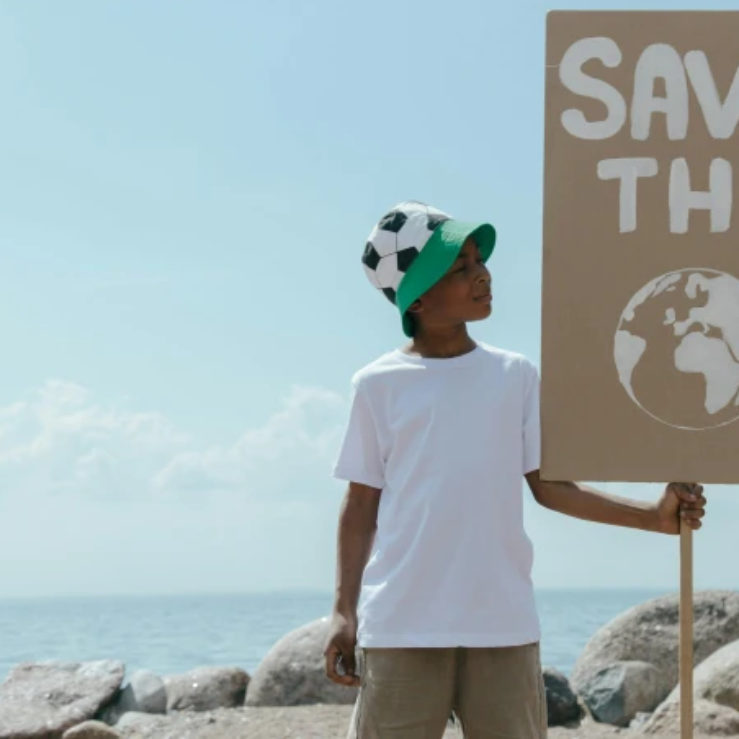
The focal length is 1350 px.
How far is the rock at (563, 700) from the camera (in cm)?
701.6
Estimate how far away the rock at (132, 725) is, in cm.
717.6
